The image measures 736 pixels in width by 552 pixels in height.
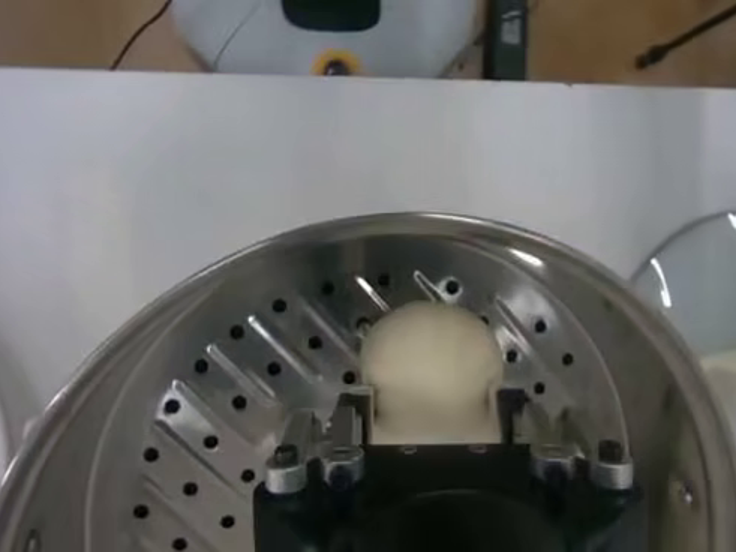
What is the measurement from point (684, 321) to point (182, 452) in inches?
16.68

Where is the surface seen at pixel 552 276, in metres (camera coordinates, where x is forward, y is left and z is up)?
(0.242, -0.093, 0.000)

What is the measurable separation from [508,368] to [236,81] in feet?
0.926

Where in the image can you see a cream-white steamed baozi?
[429, 365]

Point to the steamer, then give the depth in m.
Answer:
[197, 375], 0.238 m

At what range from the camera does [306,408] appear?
0.811ft

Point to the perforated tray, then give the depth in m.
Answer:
(248,398), 0.243 m

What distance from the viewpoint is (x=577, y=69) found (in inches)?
45.73

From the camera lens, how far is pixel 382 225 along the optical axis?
0.584ft

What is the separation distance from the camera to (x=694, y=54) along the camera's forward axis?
1196mm

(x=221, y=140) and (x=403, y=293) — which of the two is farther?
(x=221, y=140)

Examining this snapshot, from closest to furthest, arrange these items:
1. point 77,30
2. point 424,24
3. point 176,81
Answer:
point 176,81 < point 424,24 < point 77,30

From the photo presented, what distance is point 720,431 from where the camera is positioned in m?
0.198

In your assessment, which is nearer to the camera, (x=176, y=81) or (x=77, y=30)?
(x=176, y=81)

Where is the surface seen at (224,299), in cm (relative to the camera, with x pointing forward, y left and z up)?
(23.3, 6.5, -1.1)

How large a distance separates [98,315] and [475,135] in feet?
1.039

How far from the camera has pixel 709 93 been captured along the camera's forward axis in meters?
0.430

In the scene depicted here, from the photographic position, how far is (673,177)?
42.6 centimetres

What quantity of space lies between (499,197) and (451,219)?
24.7 centimetres

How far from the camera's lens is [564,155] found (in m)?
0.412
